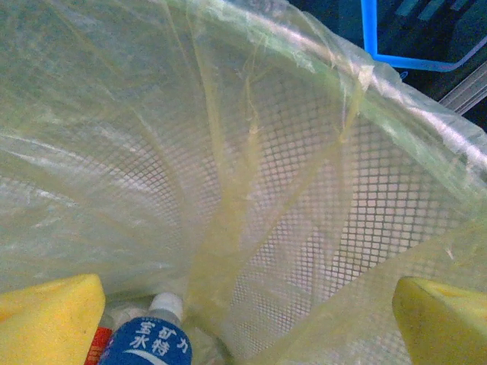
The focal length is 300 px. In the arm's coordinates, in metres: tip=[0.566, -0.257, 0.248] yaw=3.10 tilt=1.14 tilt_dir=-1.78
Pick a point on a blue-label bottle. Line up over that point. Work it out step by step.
Blue-label bottle: pixel (148, 346)
Going straight down, the gripper lands at: (172, 350)
Error right in the picture ≈ -0.017 m
Error up in the picture ≈ 0.002 m
Picture right, in the arm's axes = (cos(yaw), sin(yaw)) = (cos(3.10), sin(3.10)) = (-0.999, 0.042)
Picture up, in the arm's axes = (-sin(yaw), cos(yaw)) = (-0.042, -0.999)
Move = error right × picture right + error up × picture up = -0.017 × (-0.999, 0.042) + 0.002 × (-0.042, -0.999) = (0.017, -0.003) m
Goal = tip + move = (0.566, -0.257) + (0.017, -0.003) = (0.583, -0.260) m
Length of the move = √(0.017² + (-0.003)²) = 0.017 m
Already lined up (within 0.02 m)? 0.017 < 0.02, so yes
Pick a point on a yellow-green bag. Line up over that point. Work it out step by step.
Yellow-green bag: pixel (228, 152)
Going straight down, the gripper lands at: (172, 350)
Error right in the picture ≈ -0.008 m (measured in the arm's xy plane; from this camera angle, the point appears right of the landing spot)
Error up in the picture ≈ 0.061 m
Picture right, in the arm's axes = (cos(yaw), sin(yaw)) = (cos(3.10), sin(3.10)) = (-0.999, 0.042)
Picture up, in the arm's axes = (-sin(yaw), cos(yaw)) = (-0.042, -0.999)
Move = error right × picture right + error up × picture up = -0.008 × (-0.999, 0.042) + 0.061 × (-0.042, -0.999) = (0.005, -0.061) m
Goal = tip + move = (0.566, -0.257) + (0.005, -0.061) = (0.571, -0.318) m
Length of the move = √(0.005² + (-0.061)²) = 0.061 m
Already lined up (within 0.02 m)? 0.061 ≥ 0.02, so no
